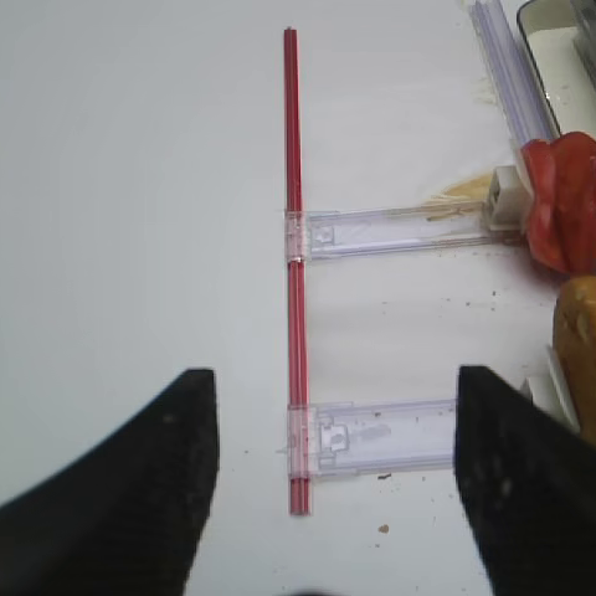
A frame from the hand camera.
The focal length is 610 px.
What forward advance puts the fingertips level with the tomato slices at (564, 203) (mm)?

239

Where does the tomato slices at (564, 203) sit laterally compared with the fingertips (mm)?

right by 135

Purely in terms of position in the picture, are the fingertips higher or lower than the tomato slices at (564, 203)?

lower

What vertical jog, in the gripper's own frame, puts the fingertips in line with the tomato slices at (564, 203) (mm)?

down by 23

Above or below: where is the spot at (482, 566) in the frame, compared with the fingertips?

below

